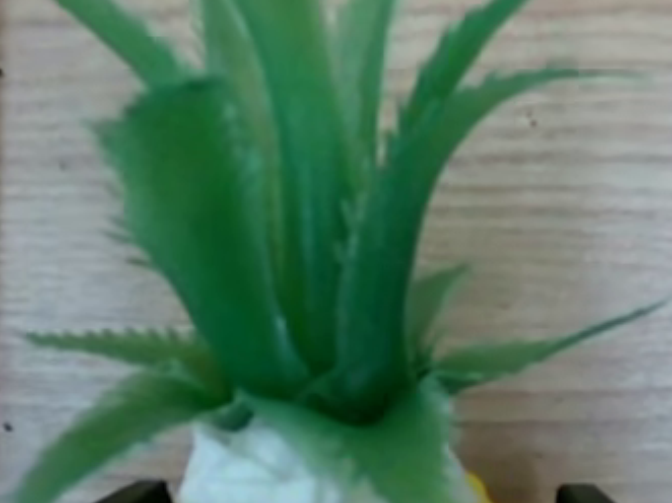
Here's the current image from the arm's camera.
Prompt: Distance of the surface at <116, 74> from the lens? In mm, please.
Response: 142 mm.

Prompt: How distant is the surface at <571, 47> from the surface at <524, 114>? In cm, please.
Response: 1.4 cm.

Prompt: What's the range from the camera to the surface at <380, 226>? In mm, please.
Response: 86 mm.

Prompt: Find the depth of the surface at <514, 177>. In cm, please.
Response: 13.4 cm.

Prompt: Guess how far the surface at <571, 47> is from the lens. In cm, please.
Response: 13.4 cm.

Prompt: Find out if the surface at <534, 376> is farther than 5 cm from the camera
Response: Yes.

